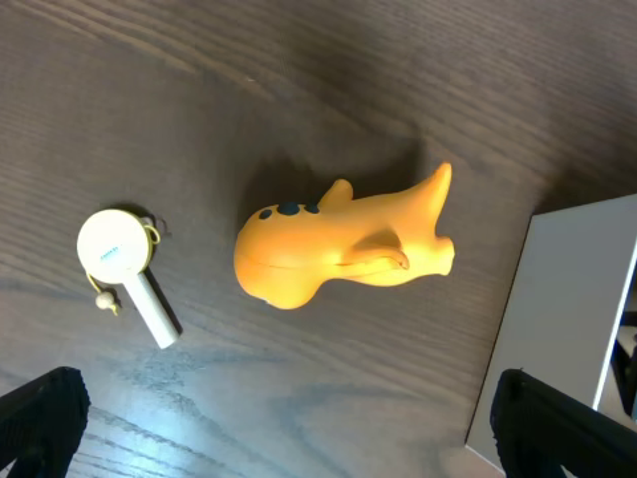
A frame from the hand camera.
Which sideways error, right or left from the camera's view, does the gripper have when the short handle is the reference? right
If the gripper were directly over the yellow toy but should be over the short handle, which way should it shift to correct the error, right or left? left
